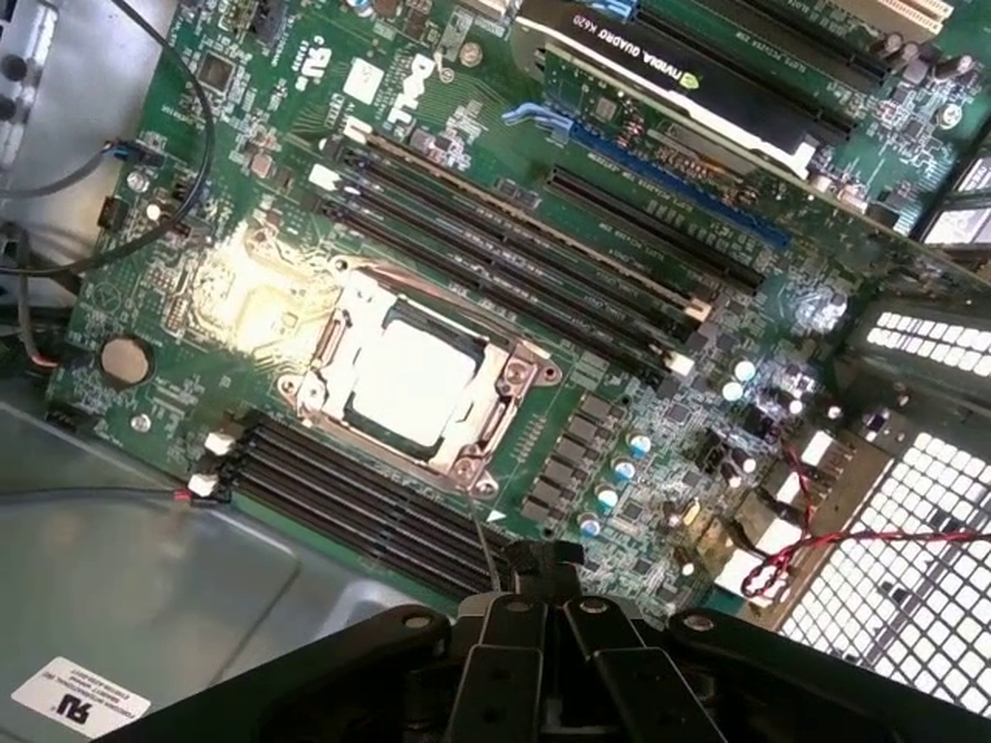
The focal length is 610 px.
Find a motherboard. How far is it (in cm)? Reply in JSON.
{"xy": [528, 263], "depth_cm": 24.0}
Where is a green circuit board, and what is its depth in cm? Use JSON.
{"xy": [228, 301], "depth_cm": 25.3}
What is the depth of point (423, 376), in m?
0.246
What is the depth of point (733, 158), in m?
0.166
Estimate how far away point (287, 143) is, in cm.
23.8
